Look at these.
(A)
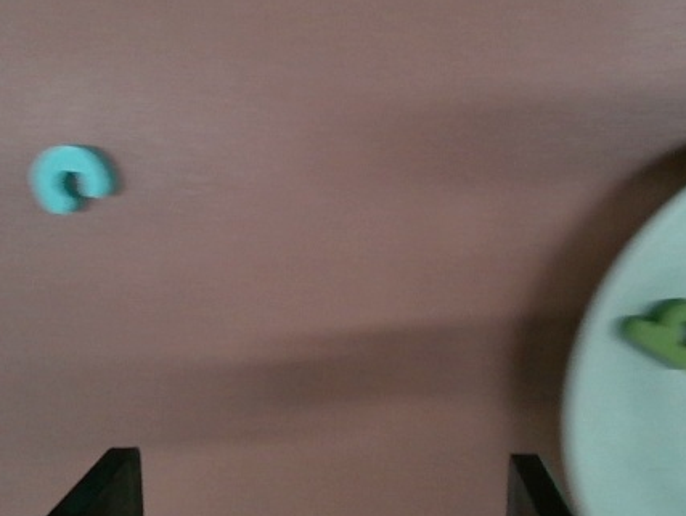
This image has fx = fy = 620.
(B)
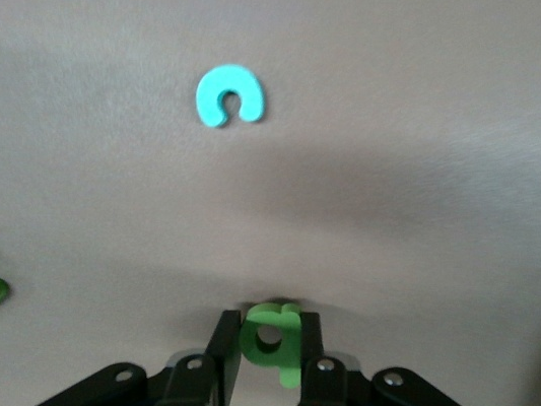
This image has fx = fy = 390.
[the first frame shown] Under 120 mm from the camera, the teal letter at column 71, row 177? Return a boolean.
false
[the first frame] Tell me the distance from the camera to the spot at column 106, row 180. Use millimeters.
227
